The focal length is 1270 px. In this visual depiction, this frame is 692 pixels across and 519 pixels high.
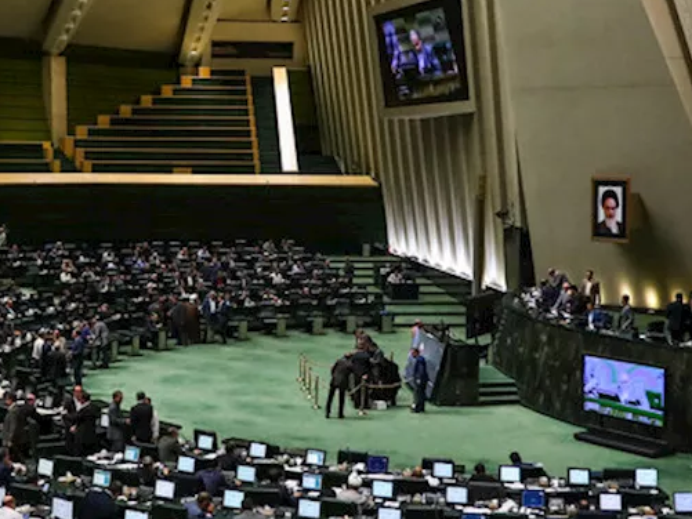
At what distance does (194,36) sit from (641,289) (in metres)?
24.3

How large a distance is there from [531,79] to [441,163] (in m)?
8.43

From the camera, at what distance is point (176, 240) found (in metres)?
36.7

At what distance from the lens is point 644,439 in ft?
59.0

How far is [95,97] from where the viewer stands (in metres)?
41.8

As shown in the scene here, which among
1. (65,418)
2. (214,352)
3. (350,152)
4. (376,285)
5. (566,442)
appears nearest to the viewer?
(65,418)

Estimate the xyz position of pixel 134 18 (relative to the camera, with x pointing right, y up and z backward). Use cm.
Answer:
(-694, 793, -4094)

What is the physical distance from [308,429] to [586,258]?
675 centimetres

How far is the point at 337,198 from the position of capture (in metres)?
37.4

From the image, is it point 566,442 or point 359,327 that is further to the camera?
point 359,327

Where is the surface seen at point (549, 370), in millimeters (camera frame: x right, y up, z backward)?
(3080, -1685, -20052)

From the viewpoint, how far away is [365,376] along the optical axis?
19987mm

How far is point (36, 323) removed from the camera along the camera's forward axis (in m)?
23.8

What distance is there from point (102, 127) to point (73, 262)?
11.3m

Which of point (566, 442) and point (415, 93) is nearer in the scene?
point (566, 442)

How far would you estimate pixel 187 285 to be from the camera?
28.3m

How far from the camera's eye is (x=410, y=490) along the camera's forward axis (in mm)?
13203

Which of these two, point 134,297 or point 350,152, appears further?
point 350,152

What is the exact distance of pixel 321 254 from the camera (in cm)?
3666

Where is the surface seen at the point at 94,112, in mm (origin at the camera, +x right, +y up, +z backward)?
(-8405, 4914, -41682)

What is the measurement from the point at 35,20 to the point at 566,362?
82.5ft

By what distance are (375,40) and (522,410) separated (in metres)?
11.7

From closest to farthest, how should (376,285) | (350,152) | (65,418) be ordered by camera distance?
(65,418) < (376,285) < (350,152)
